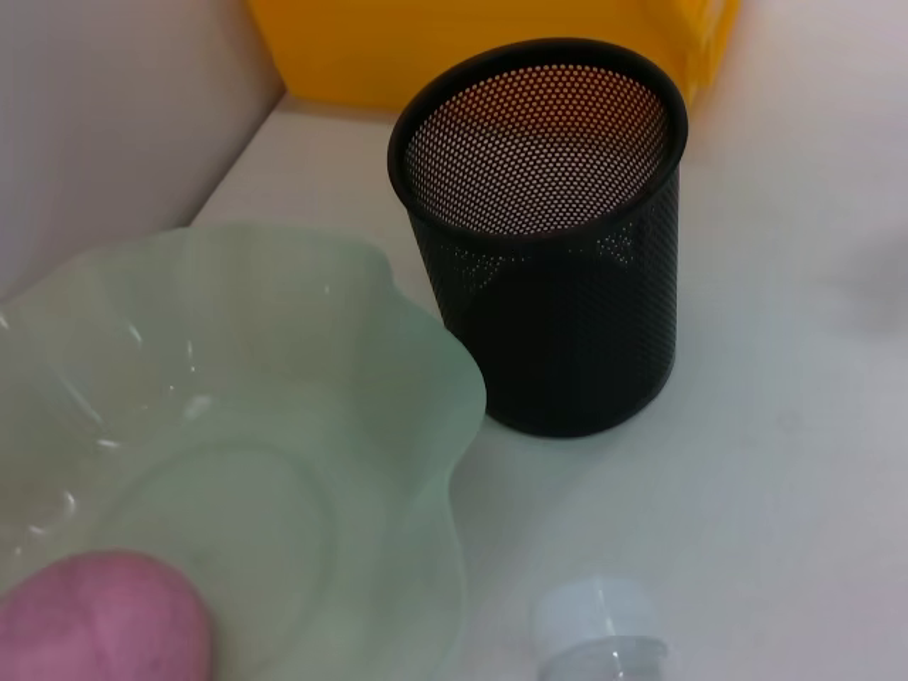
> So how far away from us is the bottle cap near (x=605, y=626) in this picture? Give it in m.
0.258 m
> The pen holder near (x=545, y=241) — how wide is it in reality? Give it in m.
0.079 m
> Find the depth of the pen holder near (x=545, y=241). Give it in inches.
8.6 in
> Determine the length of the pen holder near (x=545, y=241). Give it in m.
0.127 m
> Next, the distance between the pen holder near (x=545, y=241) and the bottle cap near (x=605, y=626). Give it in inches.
4.7 in
